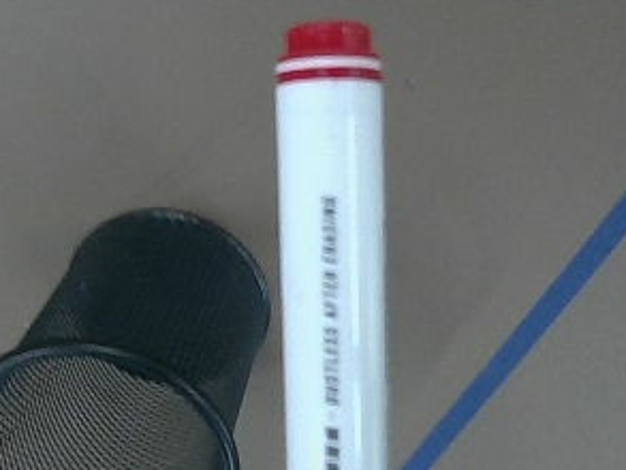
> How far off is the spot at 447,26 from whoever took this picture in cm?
32.8 cm
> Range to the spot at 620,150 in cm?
34.8 cm
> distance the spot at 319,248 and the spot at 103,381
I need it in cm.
21.7 cm
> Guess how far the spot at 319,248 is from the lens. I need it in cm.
12.1 cm
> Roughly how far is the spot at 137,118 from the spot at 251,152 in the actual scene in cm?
4.2 cm
